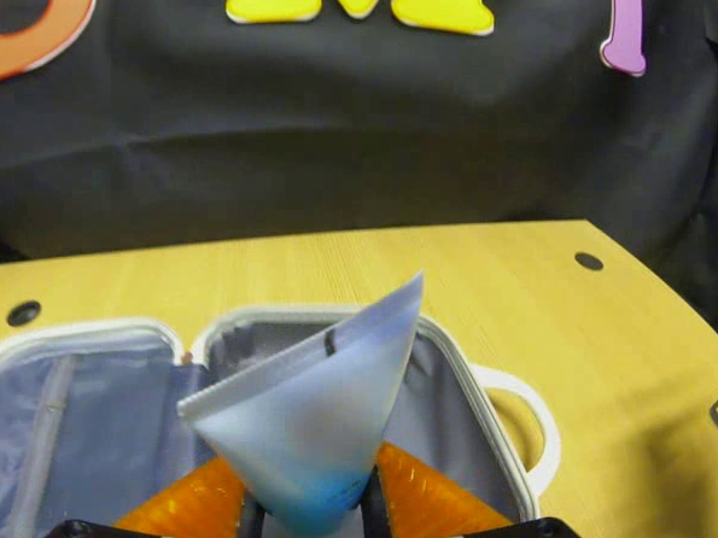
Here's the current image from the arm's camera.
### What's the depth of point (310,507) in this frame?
96 mm

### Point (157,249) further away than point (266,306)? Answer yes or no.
yes

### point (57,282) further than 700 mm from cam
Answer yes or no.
no

